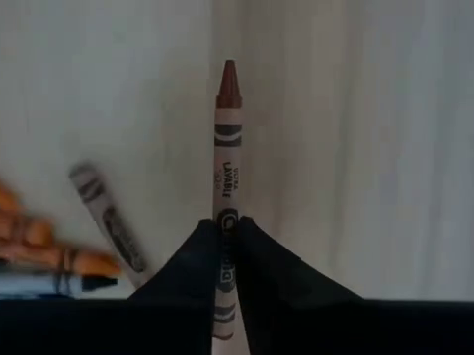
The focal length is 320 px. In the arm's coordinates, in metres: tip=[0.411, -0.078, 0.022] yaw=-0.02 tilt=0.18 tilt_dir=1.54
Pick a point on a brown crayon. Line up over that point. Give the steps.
Brown crayon: pixel (226, 169)
Spot straight below the gripper: (220, 213)
Offset right in the image ≈ 0.000 m
Offset up in the image ≈ 0.023 m
Image right, in the arm's axes = (cos(yaw), sin(yaw)) = (cos(-0.02), sin(-0.02)) = (1.000, -0.020)
Image up, in the arm's axes = (-sin(yaw), cos(yaw)) = (0.020, 1.000)
Move = offset right × image right + offset up × image up = 0.000 × (1.000, -0.020) + 0.023 × (0.020, 1.000) = (0.000, 0.023) m
Target = tip + move = (0.411, -0.078) + (0.000, 0.023) = (0.411, -0.055) m
Distance to move = √(0.000² + 0.023²) = 0.023 m
Already lined up (within 0.02 m)? 0.023 ≥ 0.02, so no
